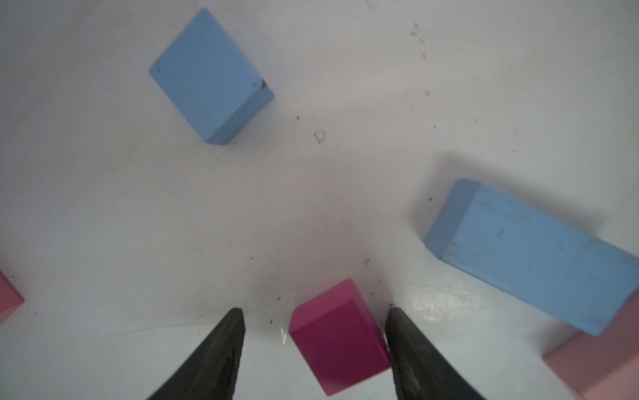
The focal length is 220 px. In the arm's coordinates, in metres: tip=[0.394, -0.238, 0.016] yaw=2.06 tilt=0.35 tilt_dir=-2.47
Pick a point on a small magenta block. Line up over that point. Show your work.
Small magenta block: at (336, 337)
Spot straight below the gripper: (317, 322)
Offset right in the image ~ 0.009 m
Offset up in the image ~ 0.002 m
Image right, in the arm's axes = (cos(yaw), sin(yaw)) = (cos(2.06), sin(2.06)) = (-0.470, 0.883)
Image up, in the arm's axes = (-sin(yaw), cos(yaw)) = (-0.883, -0.470)
Move = offset right * image right + offset up * image up = 0.009 * (-0.470, 0.883) + 0.002 * (-0.883, -0.470) = (-0.006, 0.007) m
New position = tip + move = (0.394, -0.238) + (-0.006, 0.007) = (0.388, -0.231) m
Distance to move = sqrt((-0.006)**2 + 0.007**2) = 0.009 m
Lined up before the move (within 0.02 m)? 0.009 < 0.02, so yes
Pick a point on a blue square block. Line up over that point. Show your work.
Blue square block: at (211, 76)
Spot straight below the gripper: (317, 322)
Offset right in the image ~ -0.034 m
Offset up in the image ~ 0.089 m
Image right, in the arm's axes = (cos(yaw), sin(yaw)) = (cos(2.06), sin(2.06)) = (-0.470, 0.883)
Image up, in the arm's axes = (-sin(yaw), cos(yaw)) = (-0.883, -0.470)
Move = offset right * image right + offset up * image up = -0.034 * (-0.470, 0.883) + 0.089 * (-0.883, -0.470) = (-0.063, -0.072) m
New position = tip + move = (0.394, -0.238) + (-0.063, -0.072) = (0.331, -0.310) m
Distance to move = sqrt((-0.063)**2 + (-0.072)**2) = 0.096 m
Lined up before the move (within 0.02 m)? 0.096 >= 0.02, so no
